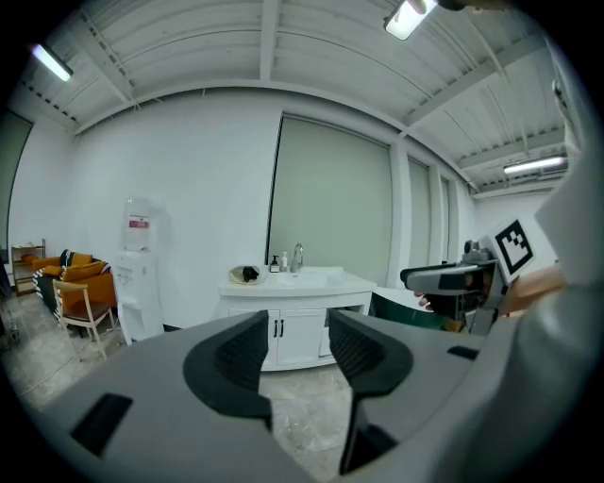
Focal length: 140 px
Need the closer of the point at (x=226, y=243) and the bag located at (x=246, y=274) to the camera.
bag located at (x=246, y=274)
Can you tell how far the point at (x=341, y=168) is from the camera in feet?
5.1
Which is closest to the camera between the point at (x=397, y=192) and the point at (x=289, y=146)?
point at (x=289, y=146)
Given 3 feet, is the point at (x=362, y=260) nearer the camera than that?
No
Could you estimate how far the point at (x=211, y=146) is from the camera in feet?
3.6
